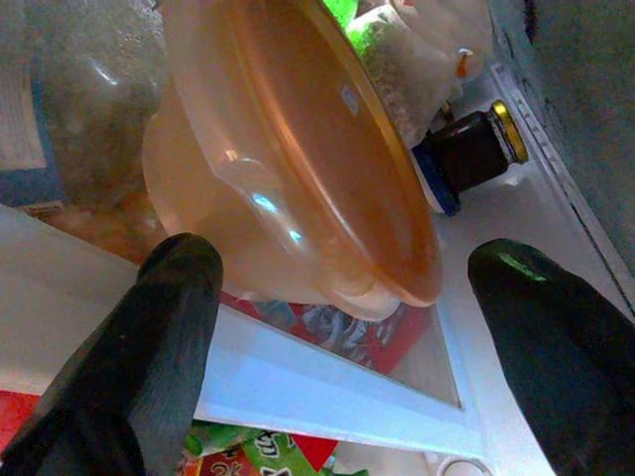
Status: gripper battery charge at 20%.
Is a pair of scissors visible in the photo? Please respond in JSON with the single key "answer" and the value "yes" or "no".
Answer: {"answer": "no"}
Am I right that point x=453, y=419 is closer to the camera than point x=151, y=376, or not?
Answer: No.
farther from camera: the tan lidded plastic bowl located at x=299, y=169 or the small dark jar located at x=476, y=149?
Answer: small dark jar
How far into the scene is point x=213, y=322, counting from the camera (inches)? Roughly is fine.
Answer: 4
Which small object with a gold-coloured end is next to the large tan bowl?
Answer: A small dark jar is next to the large tan bowl.
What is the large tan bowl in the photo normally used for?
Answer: It is normally used for holding or storing food.
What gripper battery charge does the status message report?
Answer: The reported gripper battery charge is 20%.
